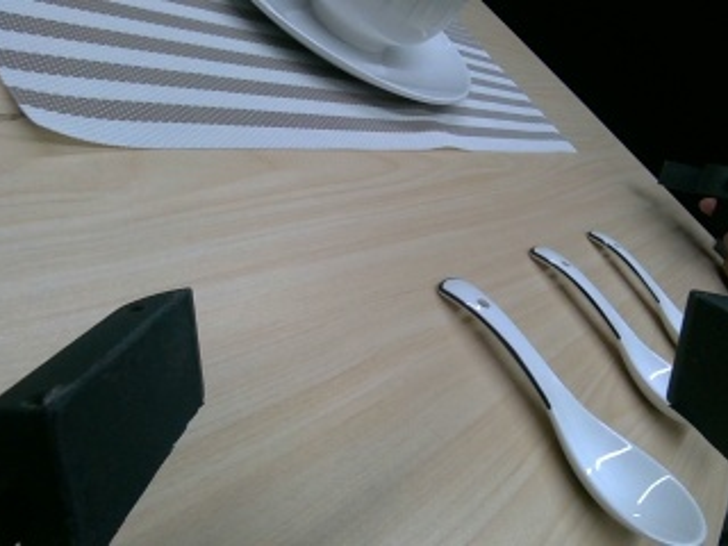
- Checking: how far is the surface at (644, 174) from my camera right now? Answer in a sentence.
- That's 0.553 metres.
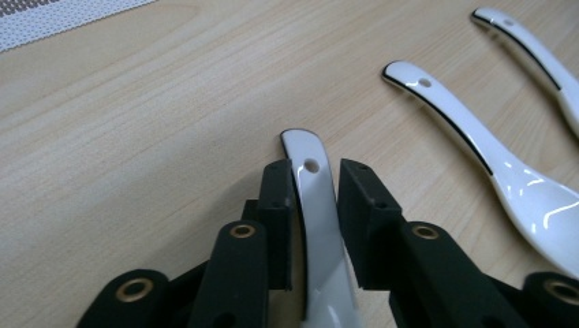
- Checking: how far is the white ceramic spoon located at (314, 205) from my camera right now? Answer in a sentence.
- That's 0.094 metres.
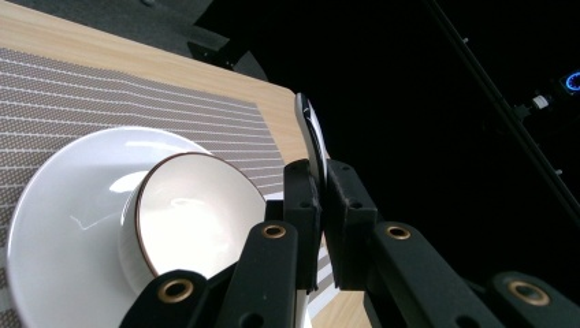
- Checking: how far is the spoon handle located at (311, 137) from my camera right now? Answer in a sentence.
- That's 0.095 metres.
